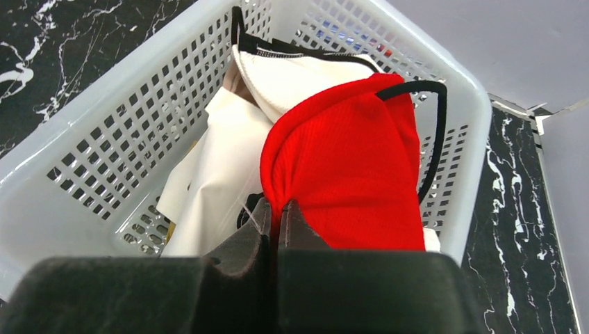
1. How far away does the spot at [562, 243] sit from the point where this was shot in centimeters? Reply in plain English.
The estimated depth of the spot at [562, 243] from the camera is 46.9 cm.
2. How far away does the spot at [219, 257] sit from the point where this was shot in centimeters? Reply in plain English.
The estimated depth of the spot at [219, 257] from the camera is 7.7 cm.
3. How far away does the spot at [42, 135] sit from the point where this was shot in centimeters? Reply in plain English.
The estimated depth of the spot at [42, 135] from the camera is 15.4 cm.
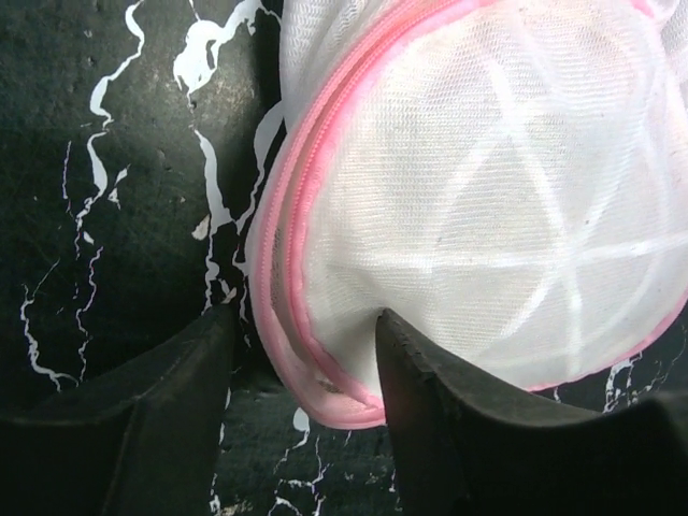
4. How far away does the spot at [418, 52] sit from the point where this was shot in centimeters? Reply in plain English.
The estimated depth of the spot at [418, 52] from the camera is 11.3 cm.
5. How far away does the spot at [77, 289] sit from the point where this was shot in centimeters? Reply in plain English.
The estimated depth of the spot at [77, 289] from the camera is 12.8 cm.
6. How far away does the spot at [72, 203] sit from the point where this was shot in centimeters? Reply in plain English.
The estimated depth of the spot at [72, 203] from the camera is 12.2 cm.
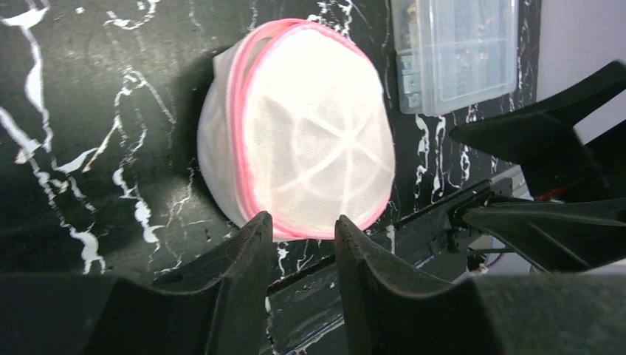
7. How far away does the spot at [40, 163] sit from the point where this was shot in centimeters? Reply in plain English.
The estimated depth of the spot at [40, 163] from the camera is 16.8 cm.
8. How far away does the spot at [43, 249] sit from the point where this was shot in centimeters? Reply in plain English.
The estimated depth of the spot at [43, 249] from the camera is 17.3 cm.
9. How far away does the spot at [300, 152] sit from the point where this was shot in centimeters? Reply in plain English.
The estimated depth of the spot at [300, 152] from the camera is 20.6 cm.
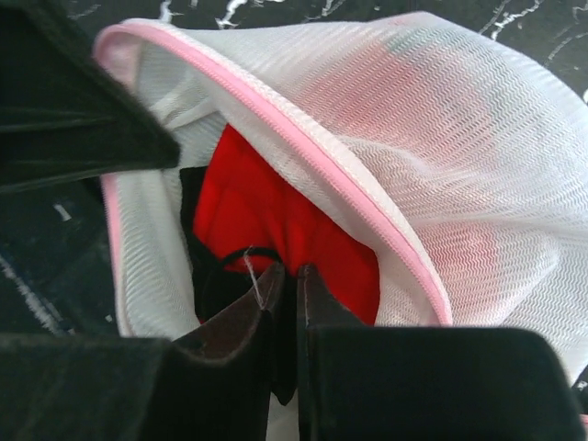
10. How far away does the spot at [368, 66] sit from the point where this was shot in centimeters? Reply in plain English.
The estimated depth of the spot at [368, 66] from the camera is 14.0 cm.
11. How far away does the spot at [148, 158] sit from the point where this was shot in centimeters? Reply in plain English.
The estimated depth of the spot at [148, 158] from the camera is 16.1 cm.
12. How far away does the spot at [113, 134] sit from the point where this was shot in centimeters? Reply in plain English.
The estimated depth of the spot at [113, 134] from the camera is 15.4 cm.
